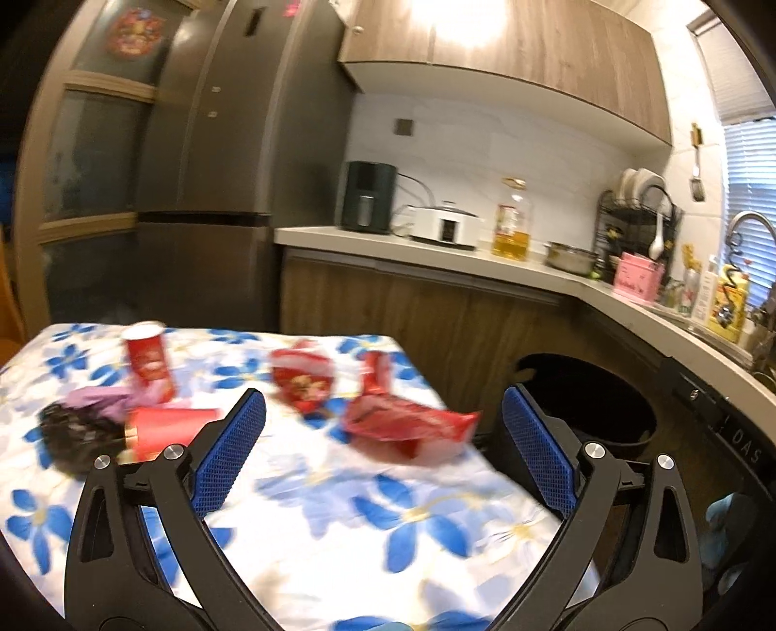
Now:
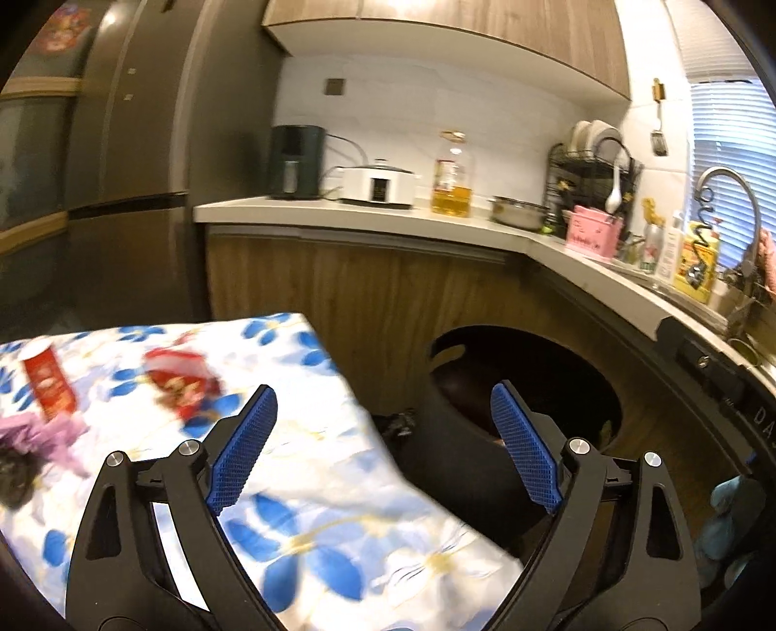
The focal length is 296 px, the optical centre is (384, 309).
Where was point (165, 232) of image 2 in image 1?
[246, 248]
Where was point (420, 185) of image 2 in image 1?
[483, 228]
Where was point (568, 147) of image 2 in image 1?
[616, 195]
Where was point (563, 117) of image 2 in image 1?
[611, 164]
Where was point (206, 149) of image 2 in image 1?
[289, 176]
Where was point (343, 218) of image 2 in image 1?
[415, 254]
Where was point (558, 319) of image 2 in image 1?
[605, 357]
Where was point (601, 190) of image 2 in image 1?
[645, 237]
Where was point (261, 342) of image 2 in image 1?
[356, 358]
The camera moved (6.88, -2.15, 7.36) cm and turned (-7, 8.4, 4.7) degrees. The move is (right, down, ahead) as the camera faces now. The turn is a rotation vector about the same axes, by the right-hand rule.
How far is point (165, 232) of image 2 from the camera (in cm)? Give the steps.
In image 1: (246, 248)
Lens distortion: too large to triangulate
Depth ≈ 63.1 cm
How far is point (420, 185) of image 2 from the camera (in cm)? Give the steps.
In image 1: (483, 228)
Lens distortion: too large to triangulate
Depth ≈ 120.8 cm
